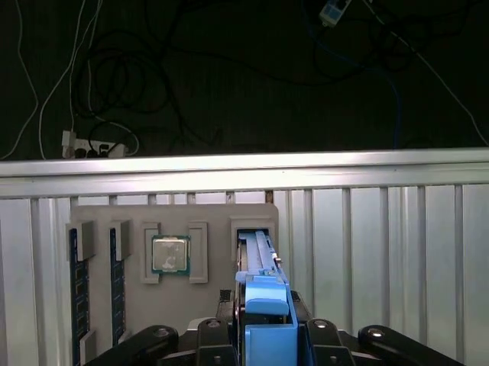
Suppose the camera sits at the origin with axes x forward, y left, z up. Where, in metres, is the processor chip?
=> [0.289, 0.071, -0.060]
